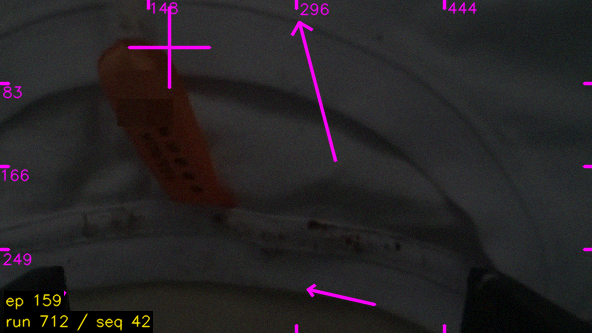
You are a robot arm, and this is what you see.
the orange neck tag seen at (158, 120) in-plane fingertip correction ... 2.9 centimeters left, 3.9 centimeters up
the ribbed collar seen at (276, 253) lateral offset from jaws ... 0.2 centimeters right
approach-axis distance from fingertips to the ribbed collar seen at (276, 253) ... 3.5 centimeters
